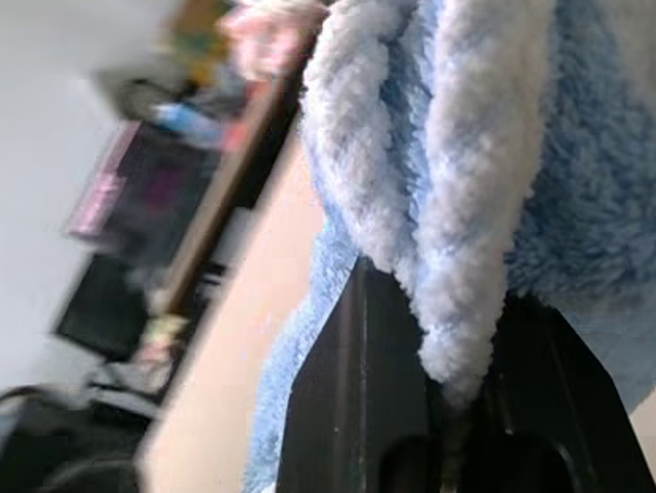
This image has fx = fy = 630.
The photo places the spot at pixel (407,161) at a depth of 6.6 centimetres.
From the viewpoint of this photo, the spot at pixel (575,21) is 6.3 centimetres away.
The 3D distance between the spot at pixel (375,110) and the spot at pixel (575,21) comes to 2.3 centimetres.
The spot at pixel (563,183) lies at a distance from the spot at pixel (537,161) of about 0.8 centimetres.
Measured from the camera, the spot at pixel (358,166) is 6.8 centimetres away.
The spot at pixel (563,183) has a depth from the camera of 6.5 centimetres.
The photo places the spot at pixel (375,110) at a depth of 6.8 centimetres.
